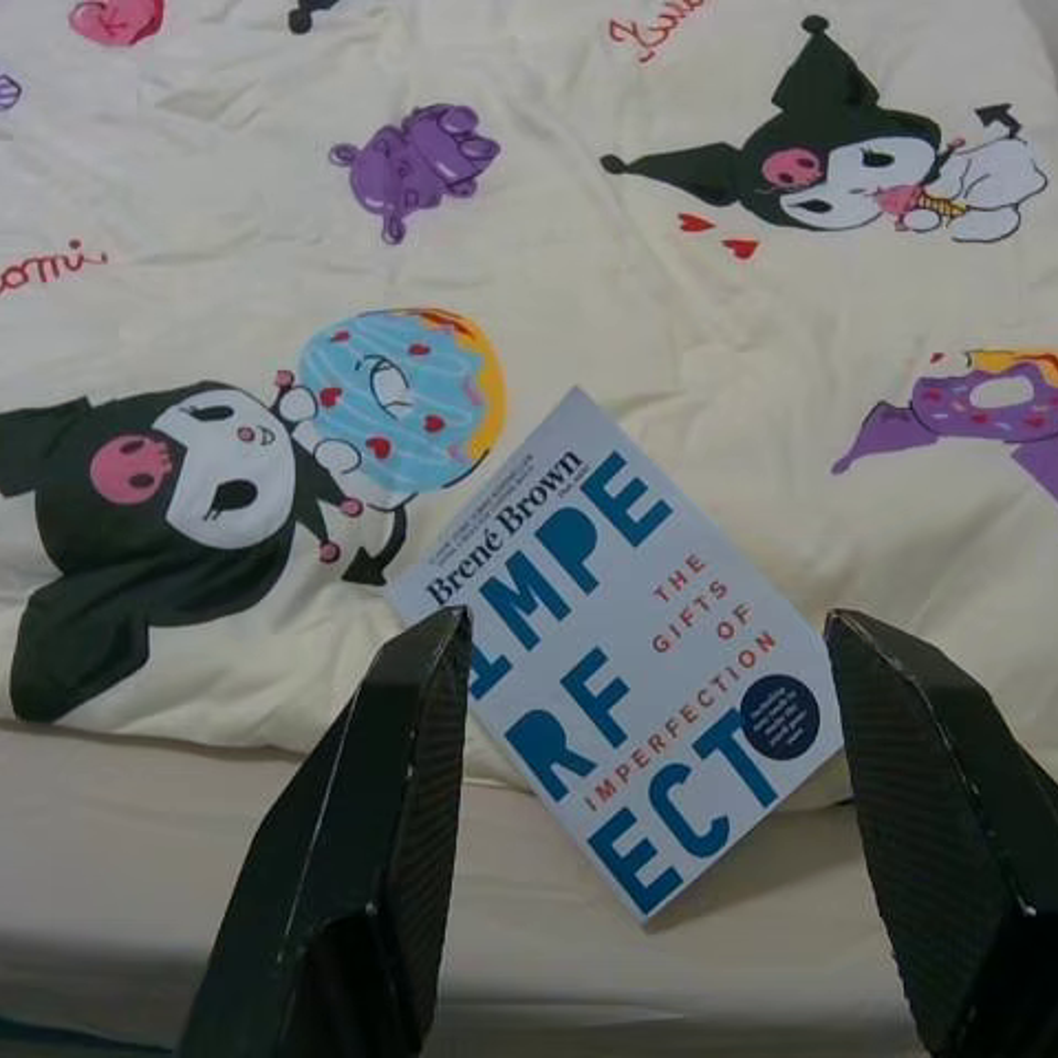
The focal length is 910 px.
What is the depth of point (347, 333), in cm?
51.8
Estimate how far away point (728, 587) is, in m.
0.386
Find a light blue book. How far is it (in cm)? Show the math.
Location: (622, 651)
Edge pixels: (478, 495), (763, 816)
Size in the image = √((763 − 478)² + (816 − 495)²) = 429 px
Actual size ≈ 19.1 cm
Distance from the camera = focal length × actual size / size in the image = 910 × 19.1 / 429 = 40.5 cm
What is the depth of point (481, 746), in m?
0.413
